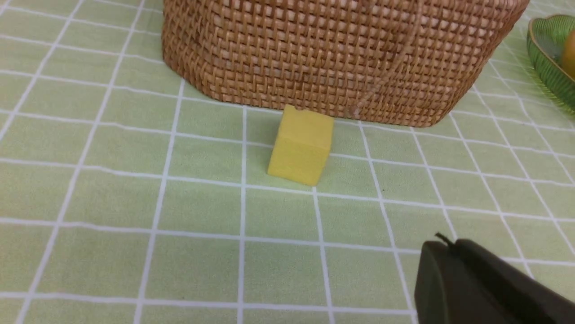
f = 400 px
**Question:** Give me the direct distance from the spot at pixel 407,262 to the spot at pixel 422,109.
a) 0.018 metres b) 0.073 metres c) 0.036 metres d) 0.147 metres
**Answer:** d) 0.147 metres

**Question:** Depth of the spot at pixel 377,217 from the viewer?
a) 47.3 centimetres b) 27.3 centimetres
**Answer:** b) 27.3 centimetres

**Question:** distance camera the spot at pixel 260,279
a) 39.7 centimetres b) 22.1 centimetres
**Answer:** b) 22.1 centimetres

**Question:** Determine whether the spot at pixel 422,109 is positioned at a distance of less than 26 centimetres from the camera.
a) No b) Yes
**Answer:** a) No

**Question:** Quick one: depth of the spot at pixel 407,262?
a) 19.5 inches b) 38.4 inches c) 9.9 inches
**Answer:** c) 9.9 inches

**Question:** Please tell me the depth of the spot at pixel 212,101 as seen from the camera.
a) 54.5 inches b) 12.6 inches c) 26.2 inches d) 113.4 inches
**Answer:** b) 12.6 inches

